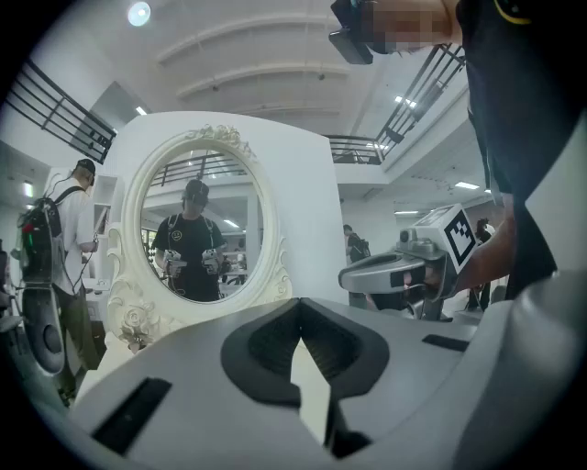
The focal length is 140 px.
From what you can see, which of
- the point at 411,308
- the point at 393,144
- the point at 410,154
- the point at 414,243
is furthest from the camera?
the point at 393,144

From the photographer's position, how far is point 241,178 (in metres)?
0.572

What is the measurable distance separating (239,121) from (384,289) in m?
1.426

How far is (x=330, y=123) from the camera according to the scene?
3.627 metres

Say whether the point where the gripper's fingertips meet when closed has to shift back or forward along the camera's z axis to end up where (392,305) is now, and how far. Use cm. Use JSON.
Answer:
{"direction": "forward", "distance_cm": 3.0}

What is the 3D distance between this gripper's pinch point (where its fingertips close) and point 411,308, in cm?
14.0

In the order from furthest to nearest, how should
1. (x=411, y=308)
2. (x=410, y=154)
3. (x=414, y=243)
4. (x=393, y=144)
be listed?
1. (x=393, y=144)
2. (x=410, y=154)
3. (x=414, y=243)
4. (x=411, y=308)

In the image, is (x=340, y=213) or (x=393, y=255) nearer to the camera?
(x=393, y=255)

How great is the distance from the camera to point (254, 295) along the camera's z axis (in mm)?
485

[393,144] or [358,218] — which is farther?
[358,218]

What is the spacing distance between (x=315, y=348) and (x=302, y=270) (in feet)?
2.348

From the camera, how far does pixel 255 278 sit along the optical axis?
0.522 m

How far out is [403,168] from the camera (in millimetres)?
2149

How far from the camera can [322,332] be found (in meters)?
0.082

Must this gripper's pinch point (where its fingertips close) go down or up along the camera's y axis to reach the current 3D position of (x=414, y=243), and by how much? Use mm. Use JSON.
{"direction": "up", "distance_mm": 40}

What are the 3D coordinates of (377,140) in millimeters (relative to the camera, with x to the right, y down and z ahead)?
(2063, -2364, 2819)

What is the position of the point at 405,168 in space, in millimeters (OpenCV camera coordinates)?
(2088, -1250, 2078)

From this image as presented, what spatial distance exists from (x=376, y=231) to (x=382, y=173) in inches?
63.88

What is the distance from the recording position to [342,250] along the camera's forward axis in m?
0.901

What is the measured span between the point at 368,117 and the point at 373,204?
2622 millimetres

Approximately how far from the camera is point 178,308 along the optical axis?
298 millimetres

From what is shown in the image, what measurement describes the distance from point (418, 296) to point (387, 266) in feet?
0.189

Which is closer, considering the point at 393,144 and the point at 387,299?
the point at 387,299

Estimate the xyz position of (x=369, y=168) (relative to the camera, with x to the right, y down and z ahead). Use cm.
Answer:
(162.4, -145.9, 269.7)

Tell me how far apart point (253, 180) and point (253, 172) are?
3.8cm

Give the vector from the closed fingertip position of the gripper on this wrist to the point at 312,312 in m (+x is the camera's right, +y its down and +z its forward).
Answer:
(0.004, 0.004, -0.016)

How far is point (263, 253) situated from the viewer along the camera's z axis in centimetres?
57.6
